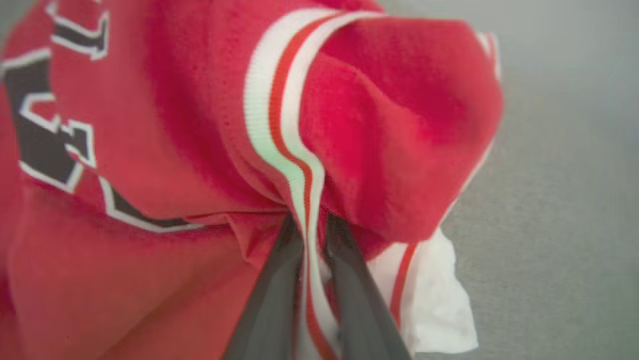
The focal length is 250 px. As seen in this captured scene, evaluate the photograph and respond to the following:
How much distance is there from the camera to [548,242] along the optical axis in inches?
7.62

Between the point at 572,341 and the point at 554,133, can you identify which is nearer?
the point at 572,341

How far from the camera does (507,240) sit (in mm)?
180

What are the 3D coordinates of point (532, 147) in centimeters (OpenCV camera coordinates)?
(20.1, -2.5, 22.3)

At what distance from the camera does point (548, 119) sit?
24.7 centimetres

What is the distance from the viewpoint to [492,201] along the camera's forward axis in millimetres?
186

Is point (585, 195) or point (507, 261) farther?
point (585, 195)

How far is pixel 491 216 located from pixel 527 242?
4.0 cm

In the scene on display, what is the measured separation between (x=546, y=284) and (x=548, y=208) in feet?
0.210

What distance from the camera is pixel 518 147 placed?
0.706ft

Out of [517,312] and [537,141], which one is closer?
[517,312]

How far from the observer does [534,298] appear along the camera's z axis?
17.5cm

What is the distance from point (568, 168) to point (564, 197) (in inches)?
1.49

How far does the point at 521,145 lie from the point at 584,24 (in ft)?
0.777

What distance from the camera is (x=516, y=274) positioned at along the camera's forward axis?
0.175m

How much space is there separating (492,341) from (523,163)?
147 millimetres

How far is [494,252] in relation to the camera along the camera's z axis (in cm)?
17.4

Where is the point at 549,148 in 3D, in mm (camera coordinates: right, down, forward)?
(228, -25, 232)

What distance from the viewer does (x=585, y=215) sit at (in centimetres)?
22.1

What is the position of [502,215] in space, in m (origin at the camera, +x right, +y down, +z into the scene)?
(0.142, 0.032, 0.186)

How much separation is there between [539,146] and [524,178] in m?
0.051
